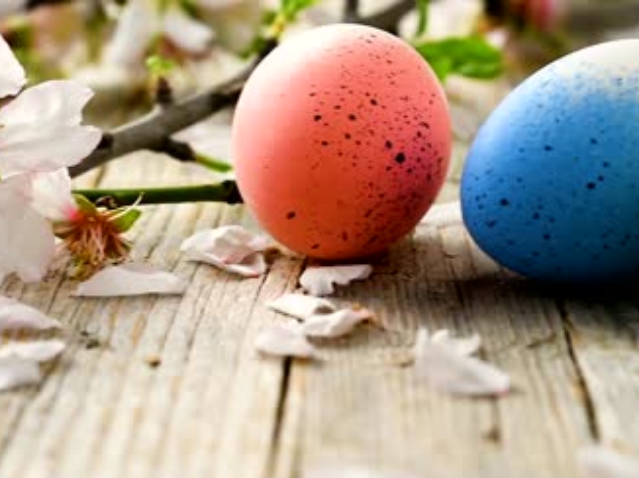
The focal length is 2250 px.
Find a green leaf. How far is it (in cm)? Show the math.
Position in the image: (463, 57)
Opposite edges: (416, 49), (502, 65)
Size in pixels = √((502 - 416)² + (65 - 49)²) = 87 px
True size ≈ 2.0 cm
Distance = focal length · true size / size in pixels = 2250 · 2.0 / 87 = 51.7 cm
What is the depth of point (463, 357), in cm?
35.8
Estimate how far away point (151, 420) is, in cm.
34.4
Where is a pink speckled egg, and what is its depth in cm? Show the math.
Position in the image: (342, 142)
Opposite edges: (314, 255), (367, 28)
Size in pixels = √((367 - 314)² + (255 - 28)²) = 233 px
True size ≈ 4.0 cm
Distance = focal length · true size / size in pixels = 2250 · 4.0 / 233 = 38.6 cm
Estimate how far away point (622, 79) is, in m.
0.374
